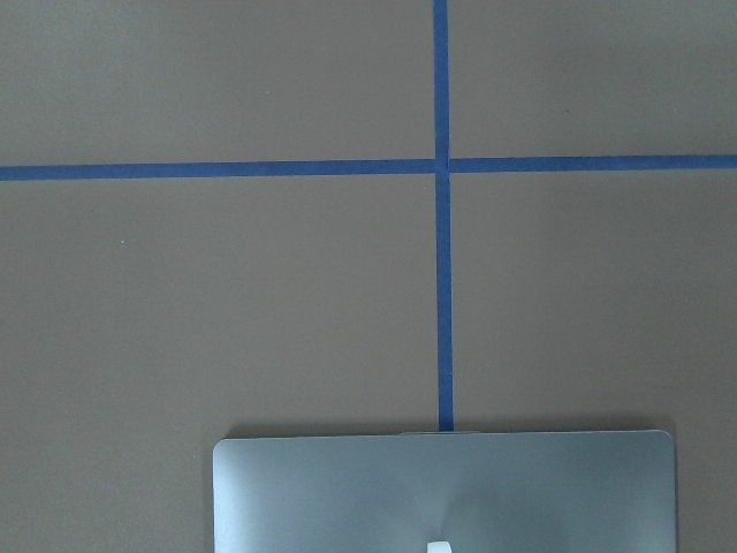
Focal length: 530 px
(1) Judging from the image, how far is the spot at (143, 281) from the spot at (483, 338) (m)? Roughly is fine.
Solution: 0.24 meters
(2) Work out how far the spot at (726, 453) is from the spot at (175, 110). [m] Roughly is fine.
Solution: 0.45 meters
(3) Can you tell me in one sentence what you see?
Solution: A silver, laptop-like device with rounded corners lies partly in view on a plain grey-brown surface crossed by two blue lines.
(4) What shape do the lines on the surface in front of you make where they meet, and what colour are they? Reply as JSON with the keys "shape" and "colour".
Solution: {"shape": "cross", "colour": "blue"}
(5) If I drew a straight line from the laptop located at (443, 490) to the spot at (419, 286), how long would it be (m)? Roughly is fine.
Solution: 0.14 meters
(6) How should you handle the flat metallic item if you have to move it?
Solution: Grip gently, keep it level, don't drop it.
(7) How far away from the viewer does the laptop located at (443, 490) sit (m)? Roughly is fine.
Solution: 0.35 meters
